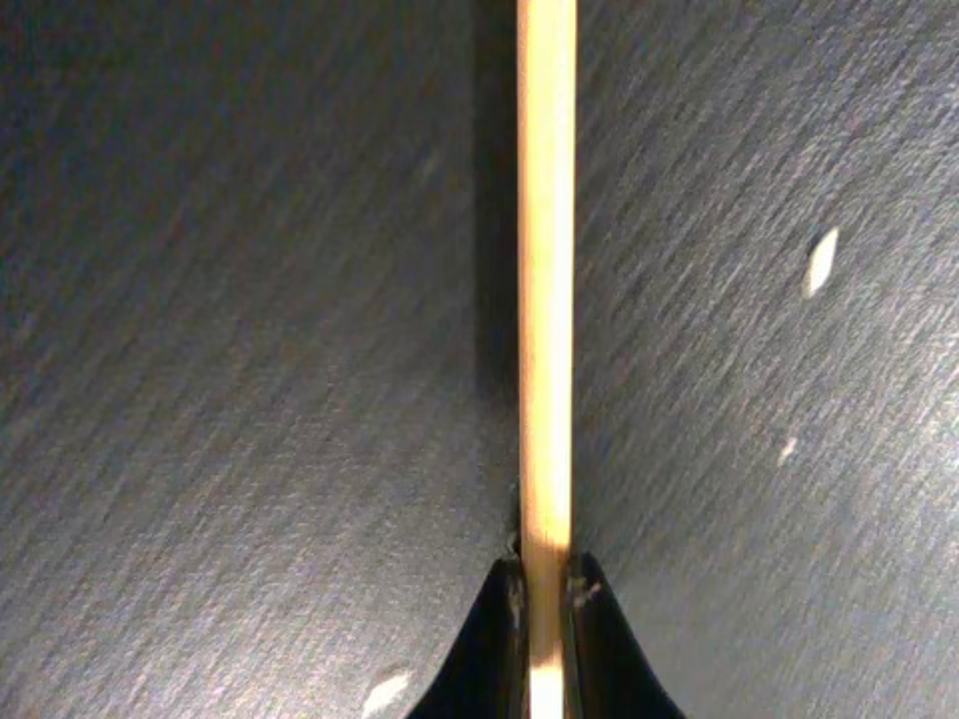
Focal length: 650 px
remaining fingertip advance to the round black tray seen at column 212, row 300: 1cm.
offset from gripper axis to the round black tray seen at column 212, row 300: 4cm left; 4cm up.
